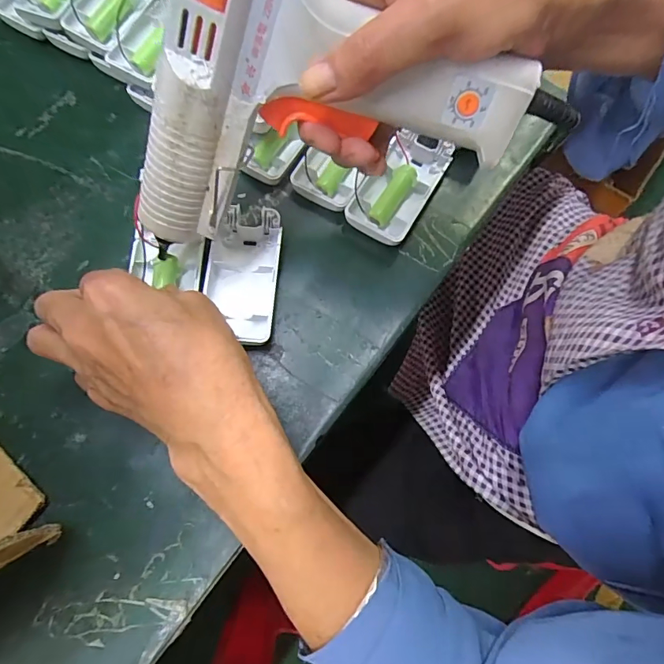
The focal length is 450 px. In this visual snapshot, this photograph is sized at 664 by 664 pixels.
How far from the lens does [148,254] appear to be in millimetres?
285

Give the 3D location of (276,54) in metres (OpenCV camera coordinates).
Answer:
(-0.024, -0.122, 0.195)

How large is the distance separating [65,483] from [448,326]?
0.43m

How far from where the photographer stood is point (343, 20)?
0.19 metres

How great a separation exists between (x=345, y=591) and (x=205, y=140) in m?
0.22

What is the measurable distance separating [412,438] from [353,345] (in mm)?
221

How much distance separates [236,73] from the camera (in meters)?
0.20

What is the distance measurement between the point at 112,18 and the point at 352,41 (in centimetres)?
25.0

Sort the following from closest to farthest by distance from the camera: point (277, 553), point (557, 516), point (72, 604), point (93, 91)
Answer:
point (277, 553)
point (72, 604)
point (557, 516)
point (93, 91)

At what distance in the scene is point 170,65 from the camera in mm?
198

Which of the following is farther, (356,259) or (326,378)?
(356,259)

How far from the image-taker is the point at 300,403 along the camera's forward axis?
0.28m

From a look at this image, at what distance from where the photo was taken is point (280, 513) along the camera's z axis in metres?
0.19

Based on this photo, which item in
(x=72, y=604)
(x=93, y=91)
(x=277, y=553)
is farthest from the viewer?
(x=93, y=91)

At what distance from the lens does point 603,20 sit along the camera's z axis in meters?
0.20

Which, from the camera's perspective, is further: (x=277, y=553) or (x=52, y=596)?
(x=52, y=596)

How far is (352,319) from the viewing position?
0.30 meters

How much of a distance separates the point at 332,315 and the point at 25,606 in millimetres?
238

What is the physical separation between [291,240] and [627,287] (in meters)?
0.24

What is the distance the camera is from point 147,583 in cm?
24.7

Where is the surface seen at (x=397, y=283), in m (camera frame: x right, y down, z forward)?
(0.046, -0.034, 0.310)

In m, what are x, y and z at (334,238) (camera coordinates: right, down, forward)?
(0.002, -0.067, 0.320)

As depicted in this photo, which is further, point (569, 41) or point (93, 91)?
point (93, 91)
